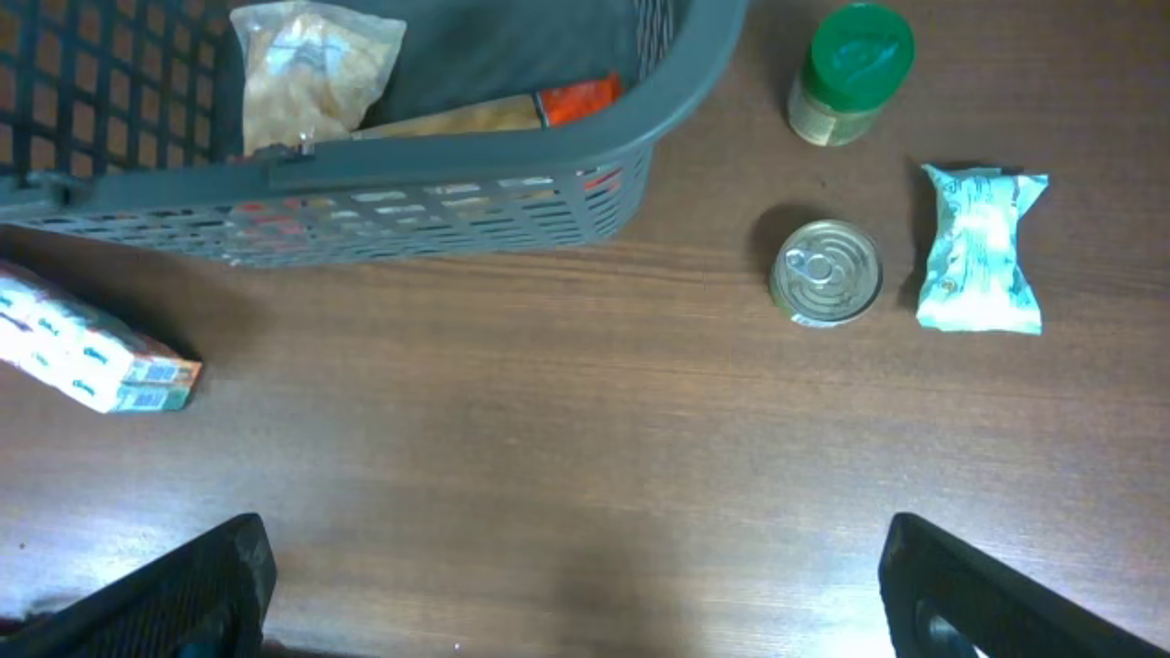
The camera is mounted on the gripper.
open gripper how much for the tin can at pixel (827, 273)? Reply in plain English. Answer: In reality, the tin can at pixel (827, 273) is 7.7 centimeters wide.
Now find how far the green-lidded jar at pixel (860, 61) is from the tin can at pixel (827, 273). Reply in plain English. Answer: Measured point to point, the tin can at pixel (827, 273) and the green-lidded jar at pixel (860, 61) are 14.3 centimeters apart.
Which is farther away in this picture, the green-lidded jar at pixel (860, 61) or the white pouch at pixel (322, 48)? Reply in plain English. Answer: In terms of distance to the camera, between the green-lidded jar at pixel (860, 61) and the white pouch at pixel (322, 48) the larger belongs to the white pouch.
